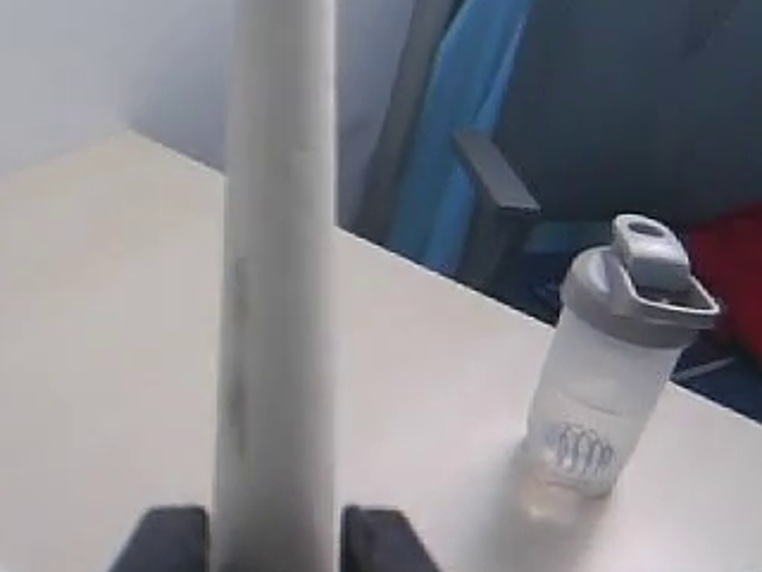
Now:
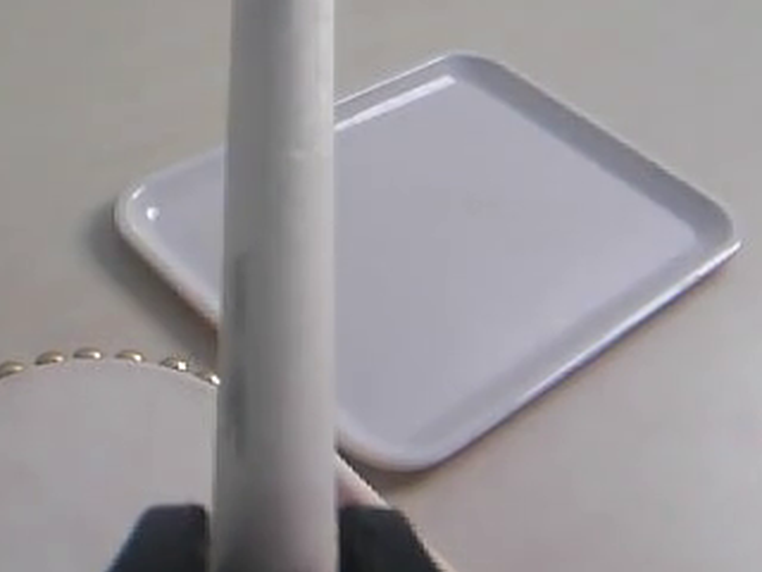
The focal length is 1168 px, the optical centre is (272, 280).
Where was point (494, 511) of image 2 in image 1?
out of view
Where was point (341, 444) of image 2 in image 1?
out of view
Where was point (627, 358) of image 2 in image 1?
out of view
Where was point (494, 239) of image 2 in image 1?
out of view
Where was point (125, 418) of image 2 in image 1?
out of view
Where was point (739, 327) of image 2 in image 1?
out of view
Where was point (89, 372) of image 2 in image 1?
out of view
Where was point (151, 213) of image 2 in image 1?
out of view
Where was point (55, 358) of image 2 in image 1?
out of view
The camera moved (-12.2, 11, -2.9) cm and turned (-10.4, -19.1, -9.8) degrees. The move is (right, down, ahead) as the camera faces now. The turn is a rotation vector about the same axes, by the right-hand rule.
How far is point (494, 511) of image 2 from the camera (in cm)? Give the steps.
In image 1: out of view, so can't triangulate
Depth ~ 43.9 cm
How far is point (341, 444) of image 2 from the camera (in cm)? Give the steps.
In image 1: out of view, so can't triangulate
Depth ~ 45.0 cm
